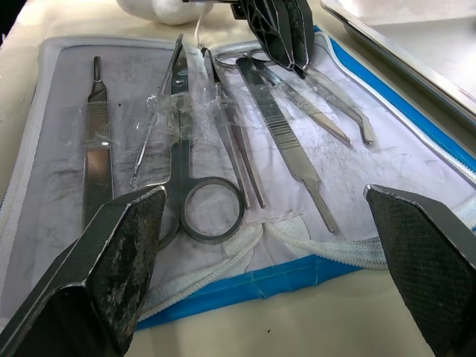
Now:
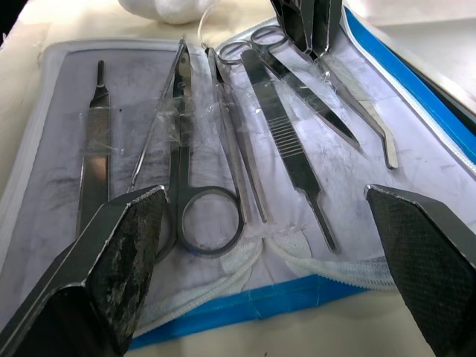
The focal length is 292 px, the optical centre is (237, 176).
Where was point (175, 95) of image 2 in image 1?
[173, 92]
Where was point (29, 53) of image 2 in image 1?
[29, 53]
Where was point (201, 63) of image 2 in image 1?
[197, 62]
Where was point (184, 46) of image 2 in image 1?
[180, 46]
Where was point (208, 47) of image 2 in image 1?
[204, 48]
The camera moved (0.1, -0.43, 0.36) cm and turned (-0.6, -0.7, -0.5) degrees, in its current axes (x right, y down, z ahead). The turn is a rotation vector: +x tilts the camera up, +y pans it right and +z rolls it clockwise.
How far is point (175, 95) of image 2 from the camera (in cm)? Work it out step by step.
Match in image 1: (173, 92)
Lens distortion: small
Corrected for the turn = (173, 92) rotated by (0.6, 0.7, 0.5) degrees = (177, 88)
Disparity in y = 88 − 95 = -7 px, too small to triangulate
Depth by eye ≈ 14.1 cm
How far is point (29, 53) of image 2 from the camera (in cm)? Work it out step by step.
Match in image 1: (29, 53)
Lens distortion: small
Corrected for the turn = (29, 53) rotated by (0.6, 0.7, 0.5) degrees = (35, 49)
Disparity in x = 35 − 29 = 6 px, too small to triangulate
Depth by eye ≈ 18.0 cm
